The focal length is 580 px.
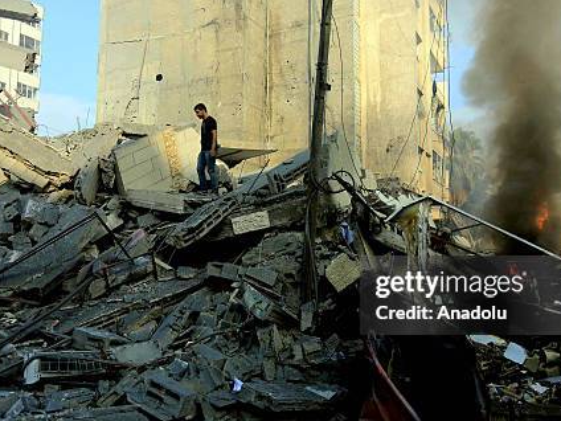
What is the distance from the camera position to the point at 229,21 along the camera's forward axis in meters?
19.9

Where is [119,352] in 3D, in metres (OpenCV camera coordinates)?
(-1.77, 1.56, 6.41)

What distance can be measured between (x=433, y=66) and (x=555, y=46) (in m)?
12.0

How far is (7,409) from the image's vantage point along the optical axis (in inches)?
207

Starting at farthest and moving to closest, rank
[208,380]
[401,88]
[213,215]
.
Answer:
[401,88]
[213,215]
[208,380]

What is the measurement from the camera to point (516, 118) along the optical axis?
1428cm

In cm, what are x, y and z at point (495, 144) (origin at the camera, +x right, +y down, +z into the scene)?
(549, -167, 1472)

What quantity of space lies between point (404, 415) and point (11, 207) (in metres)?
7.95

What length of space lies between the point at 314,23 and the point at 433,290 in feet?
55.0

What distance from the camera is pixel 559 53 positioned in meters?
13.7

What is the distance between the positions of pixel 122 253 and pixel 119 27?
15.7 metres

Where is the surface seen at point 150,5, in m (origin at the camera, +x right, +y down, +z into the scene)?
(-4.80, -7.53, 21.33)

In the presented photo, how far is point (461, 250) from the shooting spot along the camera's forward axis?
8951mm

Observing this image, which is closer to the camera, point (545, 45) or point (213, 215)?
point (213, 215)

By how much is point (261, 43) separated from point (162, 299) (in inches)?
583

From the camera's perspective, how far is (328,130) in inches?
775

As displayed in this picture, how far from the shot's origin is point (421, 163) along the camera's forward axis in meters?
22.2

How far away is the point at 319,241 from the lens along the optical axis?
8.29 metres

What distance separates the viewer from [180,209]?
9.45 m

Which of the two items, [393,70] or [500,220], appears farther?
[393,70]

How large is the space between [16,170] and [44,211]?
239 cm

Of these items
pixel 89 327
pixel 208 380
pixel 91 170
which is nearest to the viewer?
pixel 208 380

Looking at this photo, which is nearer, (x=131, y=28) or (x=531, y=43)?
(x=531, y=43)
